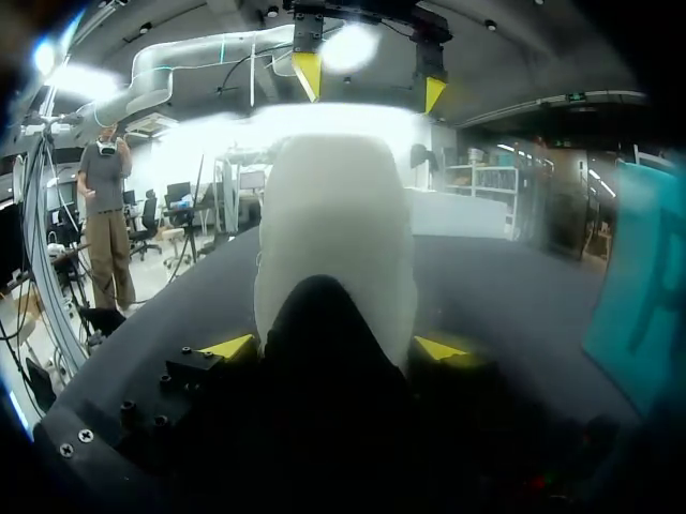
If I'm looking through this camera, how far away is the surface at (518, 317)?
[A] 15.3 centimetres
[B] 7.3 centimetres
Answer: A
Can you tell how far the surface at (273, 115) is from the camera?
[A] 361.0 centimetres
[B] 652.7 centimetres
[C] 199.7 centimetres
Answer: A
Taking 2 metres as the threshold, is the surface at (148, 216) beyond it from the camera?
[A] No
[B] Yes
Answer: B
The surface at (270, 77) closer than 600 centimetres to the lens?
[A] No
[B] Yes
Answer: B
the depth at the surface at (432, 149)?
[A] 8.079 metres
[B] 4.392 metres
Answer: B
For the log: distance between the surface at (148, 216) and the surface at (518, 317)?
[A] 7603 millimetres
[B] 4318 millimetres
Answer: B
